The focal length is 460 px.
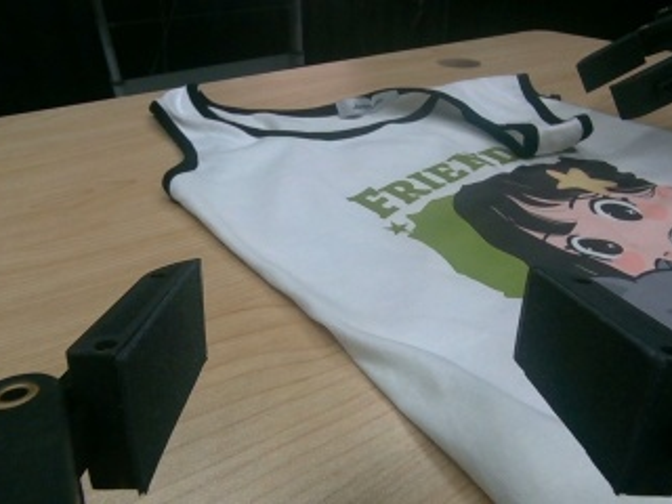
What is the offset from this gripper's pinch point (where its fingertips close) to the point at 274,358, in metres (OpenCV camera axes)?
(-0.028, 0.032, 0.056)

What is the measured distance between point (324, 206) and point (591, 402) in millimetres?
188

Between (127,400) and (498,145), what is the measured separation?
0.31 metres

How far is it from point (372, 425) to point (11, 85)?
1.87 meters

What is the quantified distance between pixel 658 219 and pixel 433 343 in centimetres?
16.0

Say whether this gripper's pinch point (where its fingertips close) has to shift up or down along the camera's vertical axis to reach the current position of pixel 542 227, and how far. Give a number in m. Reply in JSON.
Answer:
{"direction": "up", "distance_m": 0.020}

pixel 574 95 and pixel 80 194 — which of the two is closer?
pixel 80 194

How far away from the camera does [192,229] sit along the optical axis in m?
0.24

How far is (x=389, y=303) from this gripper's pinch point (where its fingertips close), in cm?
7.6

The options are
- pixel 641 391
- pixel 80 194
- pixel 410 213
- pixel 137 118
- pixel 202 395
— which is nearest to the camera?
pixel 641 391

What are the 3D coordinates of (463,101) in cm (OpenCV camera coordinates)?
(9.8, -11.6, 35.5)

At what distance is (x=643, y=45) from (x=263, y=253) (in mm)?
294

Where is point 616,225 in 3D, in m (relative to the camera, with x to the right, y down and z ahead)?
(0.144, -0.013, 0.239)

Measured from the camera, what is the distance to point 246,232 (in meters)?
0.23

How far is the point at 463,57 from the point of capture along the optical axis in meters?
0.55

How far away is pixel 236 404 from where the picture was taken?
0.15m

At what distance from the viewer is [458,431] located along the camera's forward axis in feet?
0.47

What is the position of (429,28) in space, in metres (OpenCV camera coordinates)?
(0.289, -0.696, 1.426)

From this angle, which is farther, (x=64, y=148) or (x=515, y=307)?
(x=64, y=148)

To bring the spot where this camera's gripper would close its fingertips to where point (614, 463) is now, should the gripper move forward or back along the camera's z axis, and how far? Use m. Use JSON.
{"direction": "back", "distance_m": 0.043}

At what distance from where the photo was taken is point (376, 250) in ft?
0.72

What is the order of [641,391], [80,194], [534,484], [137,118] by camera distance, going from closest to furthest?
[641,391]
[534,484]
[80,194]
[137,118]

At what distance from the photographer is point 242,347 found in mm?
173

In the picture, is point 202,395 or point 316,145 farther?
point 316,145

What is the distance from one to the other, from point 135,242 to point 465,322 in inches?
6.50

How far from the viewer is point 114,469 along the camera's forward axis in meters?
0.07

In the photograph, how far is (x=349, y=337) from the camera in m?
0.17
